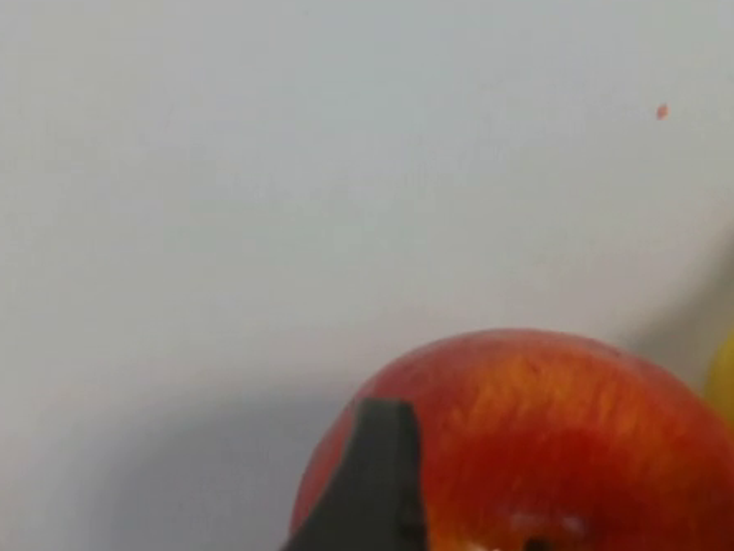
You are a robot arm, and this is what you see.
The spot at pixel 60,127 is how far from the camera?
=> 24.8 cm
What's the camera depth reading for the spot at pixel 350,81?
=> 24.8 cm
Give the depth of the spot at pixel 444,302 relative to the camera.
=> 23.4 cm
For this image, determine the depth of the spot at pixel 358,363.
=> 22.9 cm
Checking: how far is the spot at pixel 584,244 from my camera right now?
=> 24.2 cm
